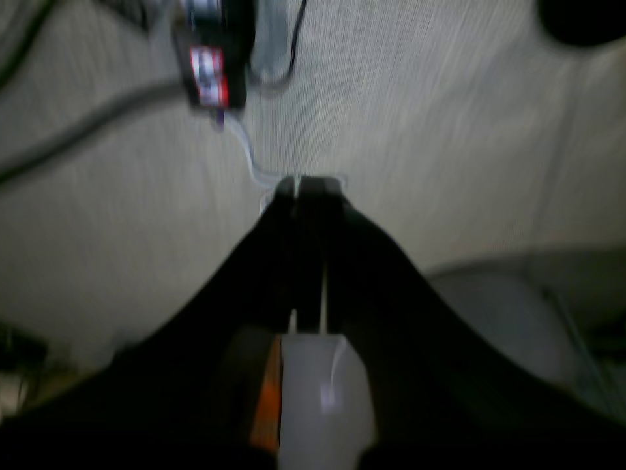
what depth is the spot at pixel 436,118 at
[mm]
Somewhere near 316 mm.
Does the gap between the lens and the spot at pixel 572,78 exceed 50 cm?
no
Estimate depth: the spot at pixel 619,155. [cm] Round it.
Depth: 34 cm.
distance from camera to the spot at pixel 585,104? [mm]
I'd say 304 mm.
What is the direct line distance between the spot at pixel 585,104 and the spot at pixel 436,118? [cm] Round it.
Roughly 13 cm.
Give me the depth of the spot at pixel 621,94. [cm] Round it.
Depth: 30 cm.
